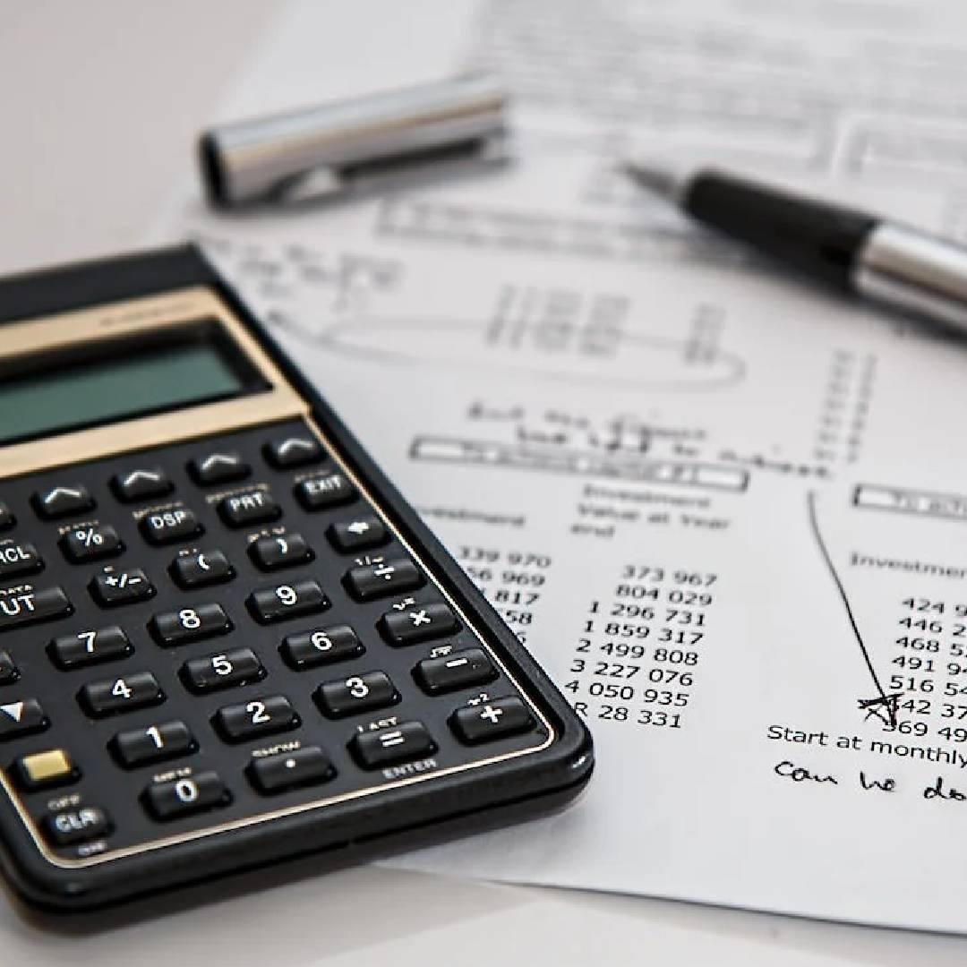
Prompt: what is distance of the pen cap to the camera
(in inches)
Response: roughly 21.7 in

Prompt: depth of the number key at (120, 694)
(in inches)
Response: roughly 15.5 in

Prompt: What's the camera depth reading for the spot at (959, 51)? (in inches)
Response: roughly 23.9 in

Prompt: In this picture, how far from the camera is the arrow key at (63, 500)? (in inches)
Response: roughly 16.7 in

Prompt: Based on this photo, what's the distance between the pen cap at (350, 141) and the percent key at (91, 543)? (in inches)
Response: roughly 6.2 in

